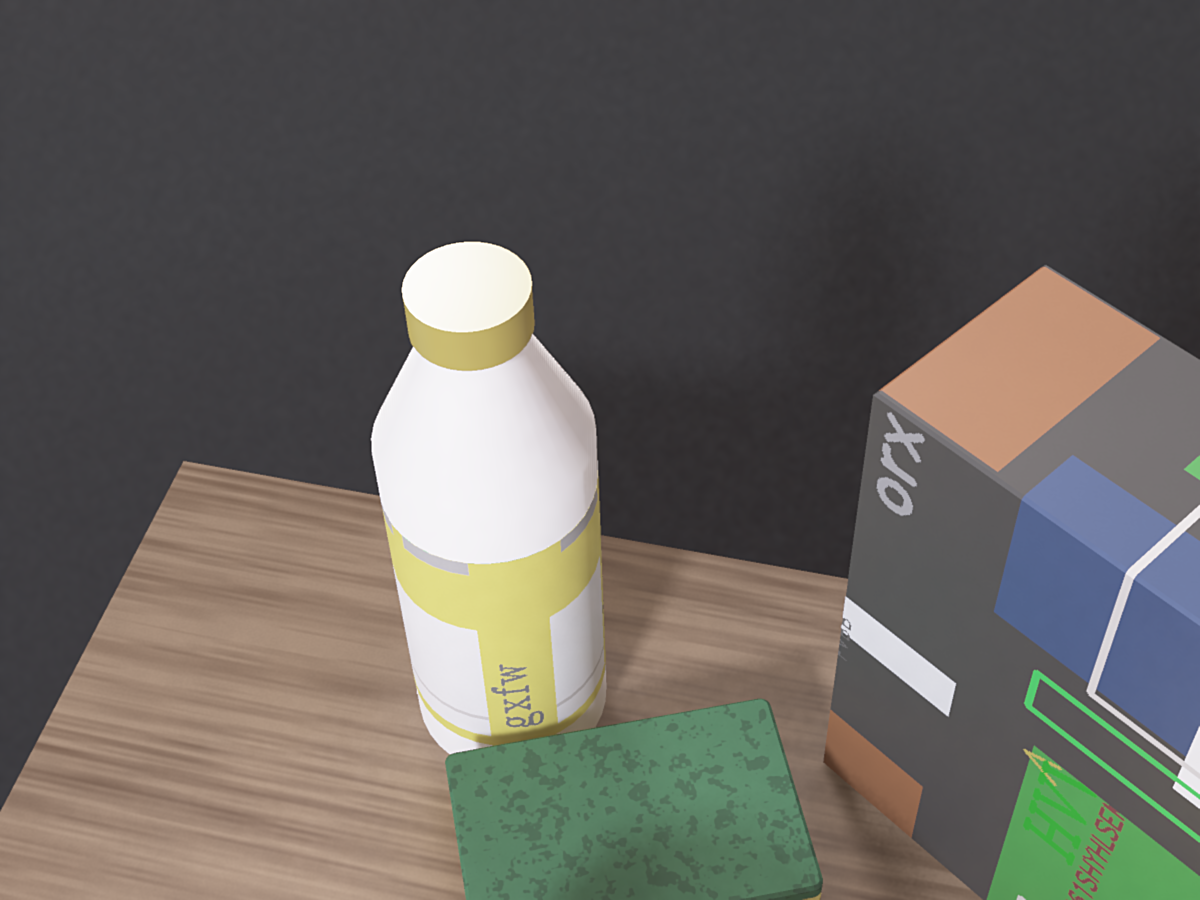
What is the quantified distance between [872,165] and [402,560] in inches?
17.06

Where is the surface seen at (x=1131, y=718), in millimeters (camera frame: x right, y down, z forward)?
(117, 59, 387)

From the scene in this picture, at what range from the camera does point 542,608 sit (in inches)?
18.14

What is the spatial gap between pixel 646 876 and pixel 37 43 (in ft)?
1.345

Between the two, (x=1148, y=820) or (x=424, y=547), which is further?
(x=424, y=547)

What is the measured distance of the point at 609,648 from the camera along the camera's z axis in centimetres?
54.6

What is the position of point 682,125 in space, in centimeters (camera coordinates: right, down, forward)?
(3.6, -14.3, 77.4)

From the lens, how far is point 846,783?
0.512m

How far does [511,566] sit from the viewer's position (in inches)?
17.43

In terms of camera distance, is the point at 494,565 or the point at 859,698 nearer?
the point at 494,565

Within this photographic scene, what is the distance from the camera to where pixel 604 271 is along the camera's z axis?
830 mm

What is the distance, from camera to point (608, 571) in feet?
1.854

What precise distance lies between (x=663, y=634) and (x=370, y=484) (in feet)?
1.258

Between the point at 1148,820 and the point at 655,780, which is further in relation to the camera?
the point at 655,780

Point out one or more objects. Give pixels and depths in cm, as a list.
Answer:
- bottle (491, 509): 42.7 cm

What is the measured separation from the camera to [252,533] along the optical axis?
57.9cm

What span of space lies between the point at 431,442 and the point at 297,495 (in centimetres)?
17.9

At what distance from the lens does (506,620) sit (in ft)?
1.508
